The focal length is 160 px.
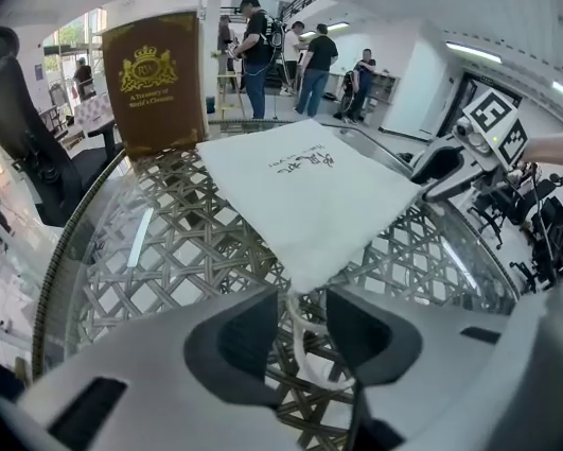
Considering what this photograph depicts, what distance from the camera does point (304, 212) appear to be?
17.6cm

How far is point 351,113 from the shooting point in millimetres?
2963

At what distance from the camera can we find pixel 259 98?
71.41 inches

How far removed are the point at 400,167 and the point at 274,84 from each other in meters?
5.77

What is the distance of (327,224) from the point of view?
164 mm

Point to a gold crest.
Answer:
(153, 81)

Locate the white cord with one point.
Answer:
(298, 337)

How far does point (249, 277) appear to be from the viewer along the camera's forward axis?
5.41 inches

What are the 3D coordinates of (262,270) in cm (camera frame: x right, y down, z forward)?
(-1.7, 4.0, 14.3)

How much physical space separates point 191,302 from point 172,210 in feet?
0.37

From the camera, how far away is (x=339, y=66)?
3.17 meters

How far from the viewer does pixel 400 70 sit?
1883 millimetres

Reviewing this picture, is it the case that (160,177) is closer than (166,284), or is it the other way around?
(166,284)

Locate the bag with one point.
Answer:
(304,192)

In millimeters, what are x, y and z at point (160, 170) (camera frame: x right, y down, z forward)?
(-196, -82, 219)

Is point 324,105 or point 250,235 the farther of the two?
point 324,105

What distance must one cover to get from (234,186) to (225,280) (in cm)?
11.9

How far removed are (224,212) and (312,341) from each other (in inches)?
6.09

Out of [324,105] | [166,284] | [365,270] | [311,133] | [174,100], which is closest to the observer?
[166,284]

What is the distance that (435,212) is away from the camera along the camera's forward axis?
0.692ft
